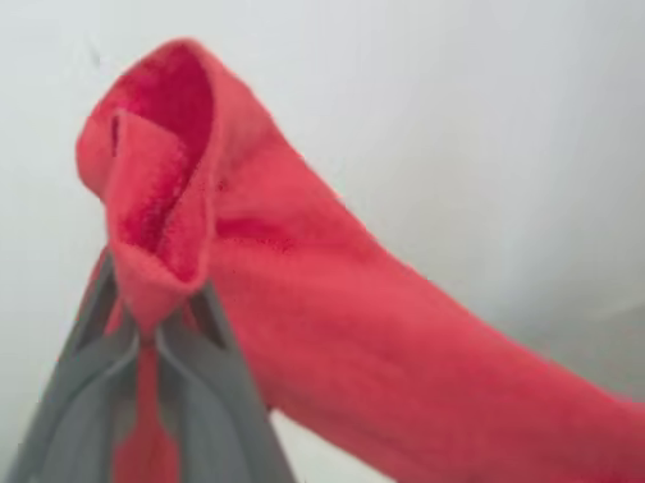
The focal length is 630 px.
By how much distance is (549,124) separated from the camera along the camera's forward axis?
0.528 m

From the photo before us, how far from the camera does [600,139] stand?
22.27 inches

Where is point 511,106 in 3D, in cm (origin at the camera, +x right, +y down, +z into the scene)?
(13.1, -9.9, 49.9)

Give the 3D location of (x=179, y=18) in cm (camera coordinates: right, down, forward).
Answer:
(-7.8, -12.7, 34.1)

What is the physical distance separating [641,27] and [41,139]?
0.454 m

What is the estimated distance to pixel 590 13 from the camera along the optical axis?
19.78 inches

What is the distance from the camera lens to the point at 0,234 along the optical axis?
1.102 feet

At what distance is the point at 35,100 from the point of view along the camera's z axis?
0.315 m

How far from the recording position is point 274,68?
386mm

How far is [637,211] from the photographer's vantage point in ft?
2.065

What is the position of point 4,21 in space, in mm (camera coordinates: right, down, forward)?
(-162, -115, 291)

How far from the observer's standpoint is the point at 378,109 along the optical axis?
438 millimetres

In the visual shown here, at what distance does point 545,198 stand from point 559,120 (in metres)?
0.064

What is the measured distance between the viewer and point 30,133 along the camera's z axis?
0.321 m
